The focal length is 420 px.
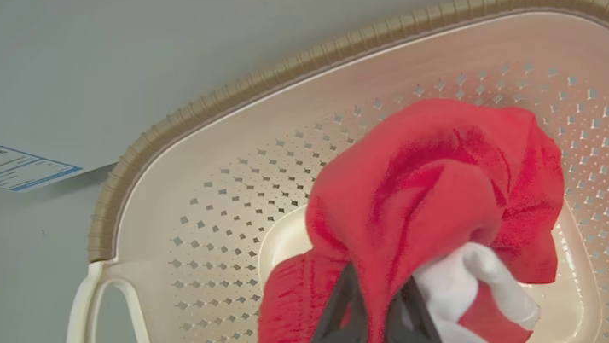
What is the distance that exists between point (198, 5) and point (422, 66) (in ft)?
0.393

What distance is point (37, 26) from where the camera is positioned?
0.772 ft

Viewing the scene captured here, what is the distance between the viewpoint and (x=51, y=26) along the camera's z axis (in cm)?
23.6

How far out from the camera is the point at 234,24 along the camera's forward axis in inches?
9.97

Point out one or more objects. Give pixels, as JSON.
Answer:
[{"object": "red garment", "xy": [436, 171]}]

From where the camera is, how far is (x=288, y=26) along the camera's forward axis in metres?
0.256

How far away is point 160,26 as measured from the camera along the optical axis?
0.249 meters

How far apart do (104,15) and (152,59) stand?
3.7 cm

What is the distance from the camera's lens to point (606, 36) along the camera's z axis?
0.632 feet

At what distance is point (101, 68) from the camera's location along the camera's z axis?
0.269 meters

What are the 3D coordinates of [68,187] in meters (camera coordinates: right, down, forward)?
(-0.176, 0.014, 0.351)

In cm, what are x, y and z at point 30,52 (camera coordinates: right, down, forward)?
(-13.8, -6.0, 24.8)

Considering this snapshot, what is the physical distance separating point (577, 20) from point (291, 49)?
0.161 metres

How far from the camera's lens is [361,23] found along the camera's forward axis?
259 millimetres
